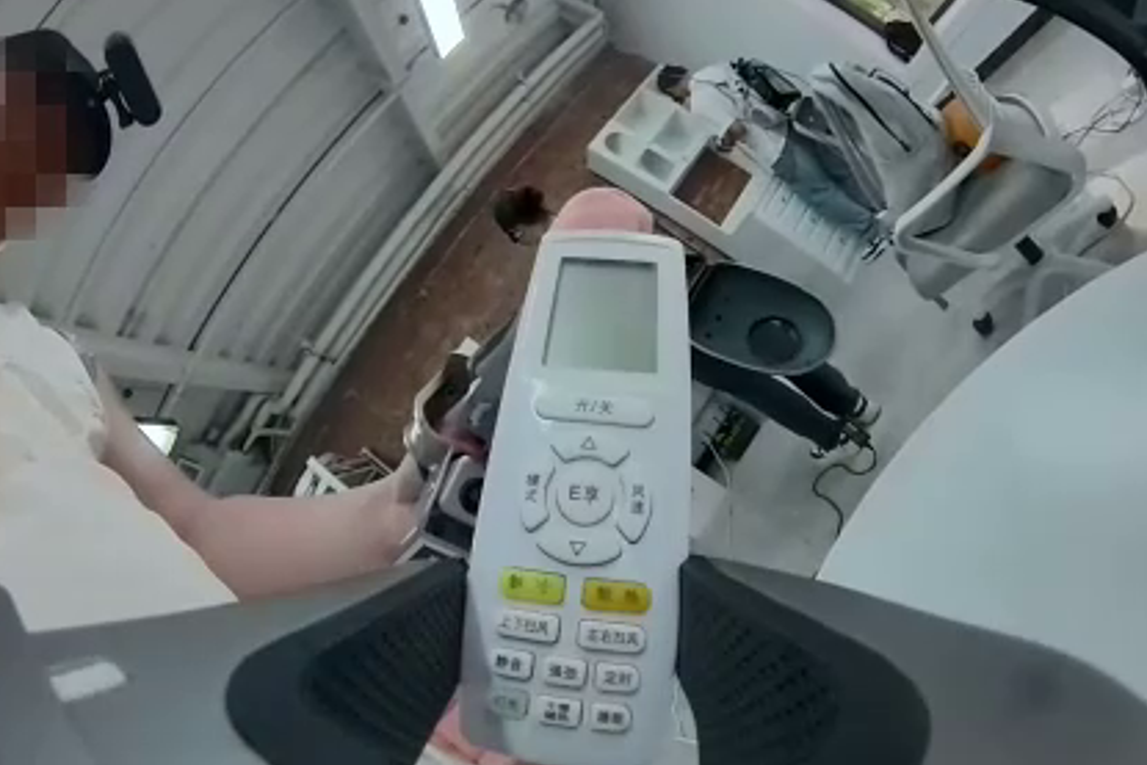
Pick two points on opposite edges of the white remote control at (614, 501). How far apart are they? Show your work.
Real size ~ 4.9 cm
Opposite edges: (485, 490), (686, 508)
Apparent size = sqrt((686 - 485)**2 + (508 - 490)**2) = 202 px
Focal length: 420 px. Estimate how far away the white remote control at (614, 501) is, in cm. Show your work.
Distance = focal length * real size / apparent size = 420 * 4.9 / 202 = 10.2 cm
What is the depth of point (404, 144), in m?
2.59
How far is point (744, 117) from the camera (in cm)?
213.7
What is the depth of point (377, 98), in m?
2.15
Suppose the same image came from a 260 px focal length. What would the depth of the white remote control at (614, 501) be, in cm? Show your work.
Distance = focal length * real size / apparent size = 260 * 4.9 / 202 = 6.3 cm
